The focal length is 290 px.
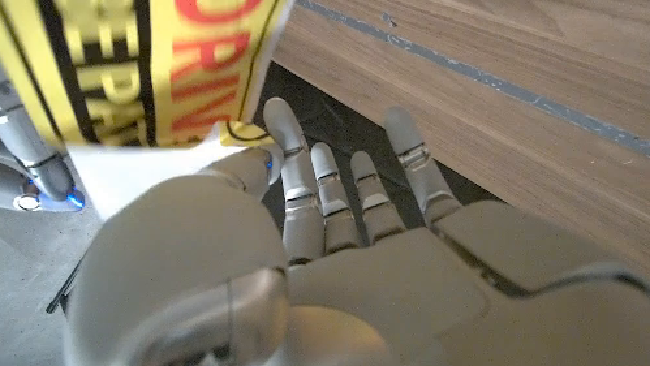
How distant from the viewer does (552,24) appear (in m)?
0.252

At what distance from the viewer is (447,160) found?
0.569 meters

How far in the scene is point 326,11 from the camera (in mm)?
433

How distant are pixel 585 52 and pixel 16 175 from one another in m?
0.418

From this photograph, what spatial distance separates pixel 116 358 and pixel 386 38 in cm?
42.6

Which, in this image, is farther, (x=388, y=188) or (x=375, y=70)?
(x=388, y=188)

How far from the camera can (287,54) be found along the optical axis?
0.665 metres

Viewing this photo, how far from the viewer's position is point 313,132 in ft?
2.284

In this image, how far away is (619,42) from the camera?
234 millimetres

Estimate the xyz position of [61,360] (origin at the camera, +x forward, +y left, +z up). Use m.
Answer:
(1.024, 1.001, -0.619)

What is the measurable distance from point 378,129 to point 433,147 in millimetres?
127

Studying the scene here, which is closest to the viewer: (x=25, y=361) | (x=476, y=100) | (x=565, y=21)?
(x=565, y=21)

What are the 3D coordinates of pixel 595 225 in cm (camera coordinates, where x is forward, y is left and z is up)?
(43.2, -36.7, -5.4)

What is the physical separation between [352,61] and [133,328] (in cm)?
51.4

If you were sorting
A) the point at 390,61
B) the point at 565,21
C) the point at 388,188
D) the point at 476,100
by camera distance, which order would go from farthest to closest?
the point at 388,188 > the point at 390,61 > the point at 476,100 > the point at 565,21

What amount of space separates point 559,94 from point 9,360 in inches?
59.01

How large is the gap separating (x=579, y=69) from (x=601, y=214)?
0.228 m

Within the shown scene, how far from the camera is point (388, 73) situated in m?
0.462

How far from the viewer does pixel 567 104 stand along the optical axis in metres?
0.305

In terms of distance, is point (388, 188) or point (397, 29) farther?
point (388, 188)

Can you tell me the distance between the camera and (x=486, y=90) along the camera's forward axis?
35.7 cm

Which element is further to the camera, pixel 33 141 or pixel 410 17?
pixel 410 17

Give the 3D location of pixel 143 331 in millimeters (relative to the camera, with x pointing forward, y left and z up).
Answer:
(39, 26, -19)
